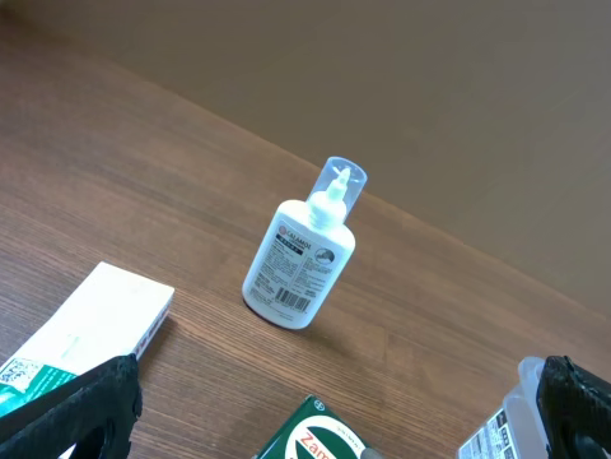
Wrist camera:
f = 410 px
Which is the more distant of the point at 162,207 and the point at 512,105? the point at 512,105
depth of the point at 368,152 0.597 metres
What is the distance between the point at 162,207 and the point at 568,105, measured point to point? 0.505 metres
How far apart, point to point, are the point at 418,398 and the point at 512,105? 0.400 metres
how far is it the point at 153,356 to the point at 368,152 0.422 metres
